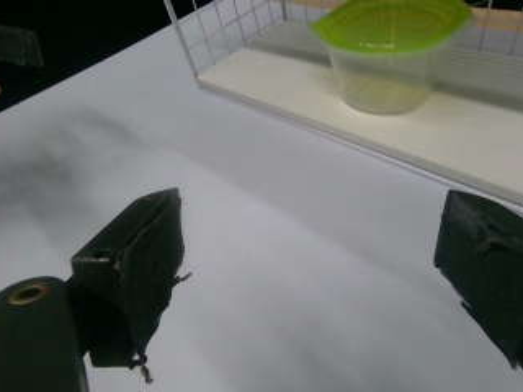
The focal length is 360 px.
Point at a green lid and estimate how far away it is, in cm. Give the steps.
Pixel: (370, 26)
Edges: (311, 26), (461, 26)
Apparent size = 461 - 311 = 150 px
True size ≈ 10.7 cm
Depth = focal length · true size / apparent size = 360 · 10.7 / 150 = 25.7 cm
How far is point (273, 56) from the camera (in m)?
0.390
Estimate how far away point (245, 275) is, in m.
0.222
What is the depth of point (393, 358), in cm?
17.4
